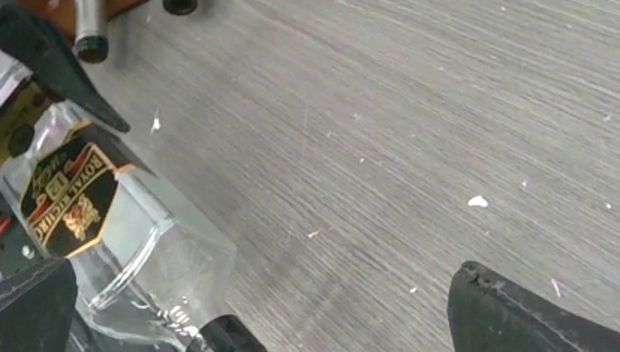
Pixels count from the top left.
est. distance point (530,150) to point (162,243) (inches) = 9
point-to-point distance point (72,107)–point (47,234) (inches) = 3
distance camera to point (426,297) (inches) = 15
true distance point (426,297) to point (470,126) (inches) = 4
